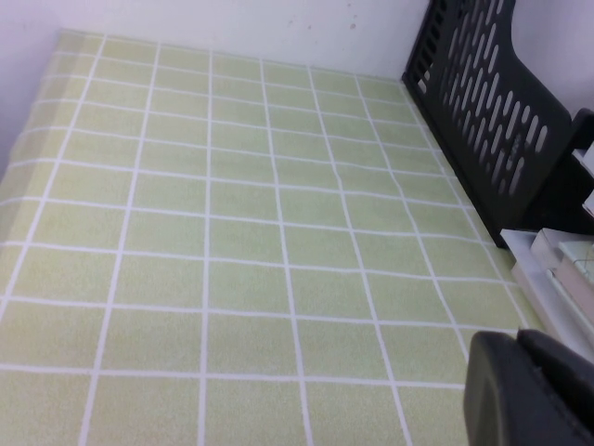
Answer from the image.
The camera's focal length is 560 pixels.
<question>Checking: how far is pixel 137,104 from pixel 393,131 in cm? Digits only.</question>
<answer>22.7</answer>
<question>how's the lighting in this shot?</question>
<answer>soft and fairly even</answer>
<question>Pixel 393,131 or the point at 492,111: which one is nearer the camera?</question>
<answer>point at 492,111</answer>
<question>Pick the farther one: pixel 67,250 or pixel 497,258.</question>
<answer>pixel 497,258</answer>
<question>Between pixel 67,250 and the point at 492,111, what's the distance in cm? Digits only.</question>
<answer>32.3</answer>
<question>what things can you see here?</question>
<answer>a green surface with a white grid, a black perforated object, some pale boxy items and part of a dark gripper.</answer>
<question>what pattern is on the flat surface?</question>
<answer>a grid of white lines</answer>
